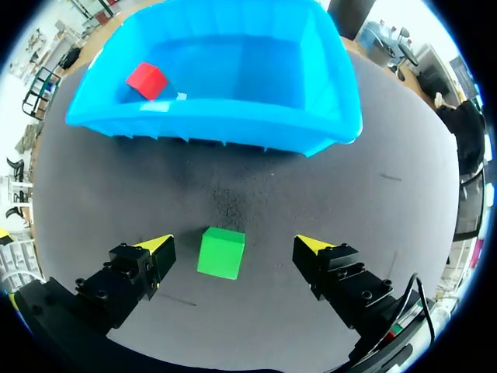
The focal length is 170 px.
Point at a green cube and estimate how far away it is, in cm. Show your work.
Pixel: (221, 248)
Endpoints: (200, 248), (242, 257)
Size in pixels = √((242 − 200)² + (257 − 248)²) = 43 px
Real size ≈ 2.8 cm
Distance = focal length × real size / size in pixels = 170 × 2.8 / 43 = 11.1 cm
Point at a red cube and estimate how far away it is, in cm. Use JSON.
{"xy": [147, 79], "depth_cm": 12.0}
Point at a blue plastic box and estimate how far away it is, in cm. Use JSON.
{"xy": [261, 67], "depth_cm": 14.1}
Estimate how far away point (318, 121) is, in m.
0.07
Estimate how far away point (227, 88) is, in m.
0.14
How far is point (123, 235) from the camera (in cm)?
14.0
